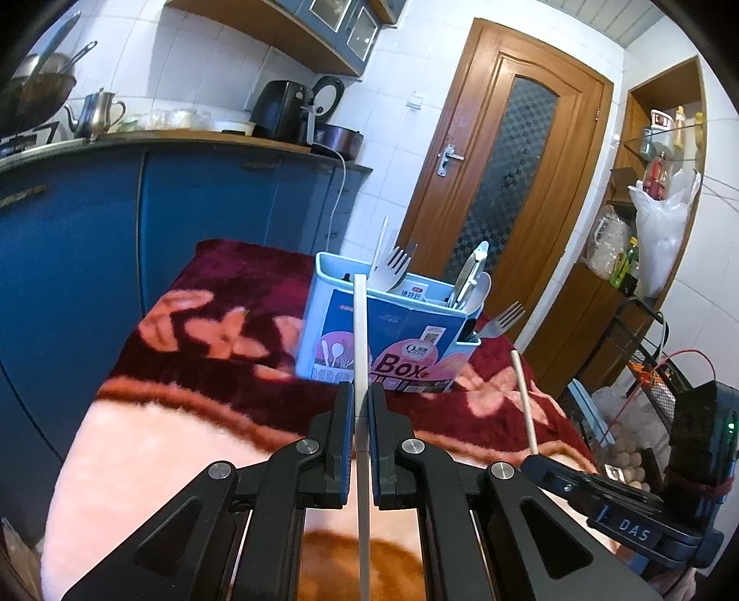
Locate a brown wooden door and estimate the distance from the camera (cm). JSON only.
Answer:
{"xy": [504, 176], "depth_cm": 118.3}

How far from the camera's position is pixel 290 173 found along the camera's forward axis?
0.82m

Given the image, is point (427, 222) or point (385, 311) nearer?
point (385, 311)

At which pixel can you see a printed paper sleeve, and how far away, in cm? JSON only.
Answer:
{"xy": [393, 342], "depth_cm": 25.1}

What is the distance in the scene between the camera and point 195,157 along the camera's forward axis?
1.503ft

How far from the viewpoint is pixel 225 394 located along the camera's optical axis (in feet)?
0.73

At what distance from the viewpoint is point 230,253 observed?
0.45 m

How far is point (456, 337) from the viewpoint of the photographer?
0.27 metres

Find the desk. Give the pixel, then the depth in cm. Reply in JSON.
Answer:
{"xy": [139, 444], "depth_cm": 15.0}

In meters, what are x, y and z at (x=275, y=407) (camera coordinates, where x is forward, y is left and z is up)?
(0.231, 0.076, -0.080)

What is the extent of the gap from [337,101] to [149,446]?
5.501 ft

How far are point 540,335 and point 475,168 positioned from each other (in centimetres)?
91.1

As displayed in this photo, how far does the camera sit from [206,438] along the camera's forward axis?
0.18 m

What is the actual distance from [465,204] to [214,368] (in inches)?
54.89

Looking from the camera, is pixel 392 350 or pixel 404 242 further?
pixel 404 242

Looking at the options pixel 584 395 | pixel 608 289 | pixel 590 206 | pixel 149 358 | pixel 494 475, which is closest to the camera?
pixel 494 475

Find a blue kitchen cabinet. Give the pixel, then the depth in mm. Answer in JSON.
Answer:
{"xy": [208, 204], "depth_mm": 569}

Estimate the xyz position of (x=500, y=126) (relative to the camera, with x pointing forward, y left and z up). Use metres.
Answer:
(1.074, -0.690, 0.952)

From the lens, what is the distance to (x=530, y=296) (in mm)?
1372

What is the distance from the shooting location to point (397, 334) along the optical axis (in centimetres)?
24.6

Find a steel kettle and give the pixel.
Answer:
(97, 113)

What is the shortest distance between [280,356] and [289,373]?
26 millimetres
